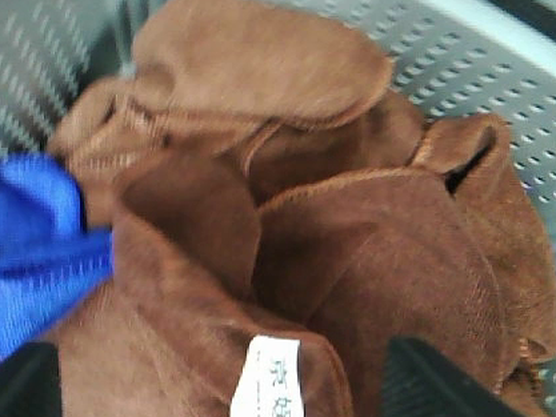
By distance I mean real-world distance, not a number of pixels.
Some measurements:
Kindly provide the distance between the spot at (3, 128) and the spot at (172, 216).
roughly 7.4 centimeters
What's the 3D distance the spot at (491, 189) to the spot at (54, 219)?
roughly 17.4 centimeters
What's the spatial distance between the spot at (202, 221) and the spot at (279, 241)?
roughly 5.8 centimeters
